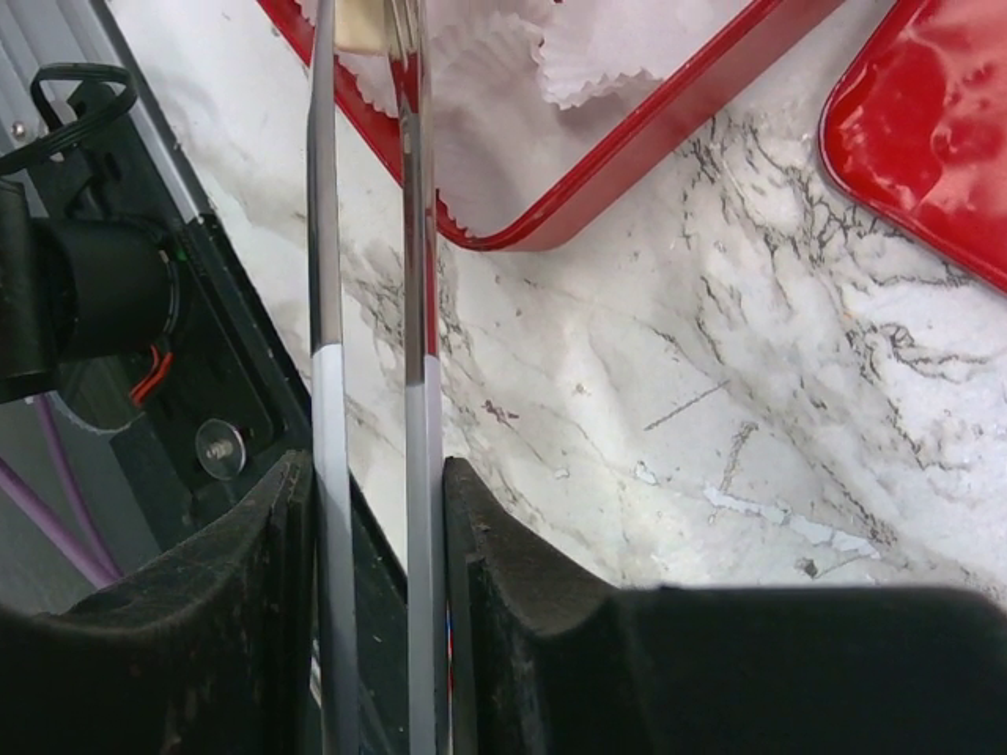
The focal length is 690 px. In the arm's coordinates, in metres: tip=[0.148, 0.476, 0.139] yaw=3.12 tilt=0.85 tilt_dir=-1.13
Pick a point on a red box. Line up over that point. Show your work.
Red box: pixel (729, 62)
Where the gripper would land: (542, 392)
Error right in the picture ≈ 0.062 m
Error up in the picture ≈ 0.096 m
Picture right, in the arm's axes = (cos(yaw), sin(yaw)) = (cos(3.12), sin(3.12)) = (-1.000, 0.022)
Picture up, in the arm's axes = (-sin(yaw), cos(yaw)) = (-0.022, -1.000)
Move = error right · picture right + error up · picture up = 0.062 · (-1.000, 0.022) + 0.096 · (-0.022, -1.000) = (-0.064, -0.095) m
New position = tip + move = (0.148, 0.476) + (-0.064, -0.095) = (0.084, 0.381) m
Length of the move = √((-0.064)² + (-0.095)²) = 0.115 m
Lined up before the move (within 0.02 m)? 0.115 ≥ 0.02, so no
